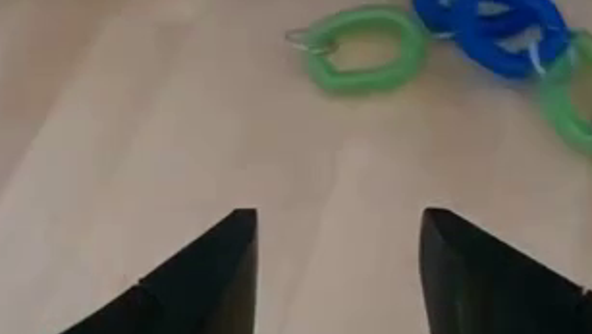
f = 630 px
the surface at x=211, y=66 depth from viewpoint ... 0.29 meters
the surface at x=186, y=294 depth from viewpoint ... 0.07 meters
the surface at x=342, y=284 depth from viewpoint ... 0.23 meters
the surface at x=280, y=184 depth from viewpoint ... 0.26 meters
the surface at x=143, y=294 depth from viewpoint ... 0.07 meters
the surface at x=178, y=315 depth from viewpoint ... 0.07 meters
